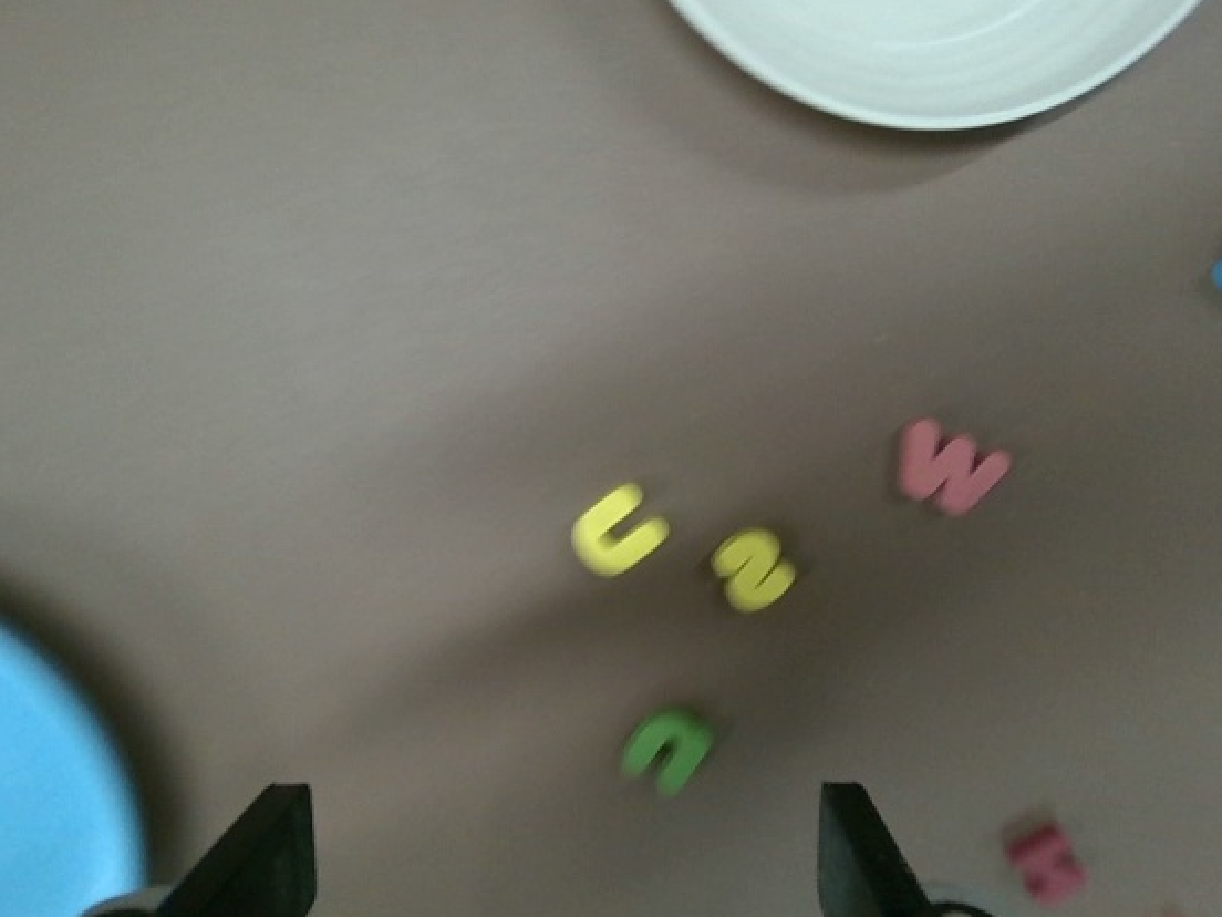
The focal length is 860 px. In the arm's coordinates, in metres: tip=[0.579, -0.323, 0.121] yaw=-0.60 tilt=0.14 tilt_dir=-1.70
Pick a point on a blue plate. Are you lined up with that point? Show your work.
Blue plate: at (23, 811)
Where the gripper would land: (566, 585)
Error right in the image ≈ -0.177 m
Error up in the image ≈ -0.064 m
Image right, in the arm's axes = (cos(yaw), sin(yaw)) = (cos(-0.60), sin(-0.60)) = (0.825, -0.565)
Image up, in the arm's axes = (-sin(yaw), cos(yaw)) = (0.565, 0.825)
Move = error right * image right + error up * image up = -0.177 * (0.825, -0.565) + (-0.064) * (0.565, 0.825) = (-0.182, 0.047) m
Goal = tip + move = (0.579, -0.323) + (-0.182, 0.047) = (0.397, -0.276) m
Distance to move = sqrt((-0.182)^2 + 0.047^2) = 0.188 m
Lined up (within 0.02 m)? 0.188 >= 0.02, so no
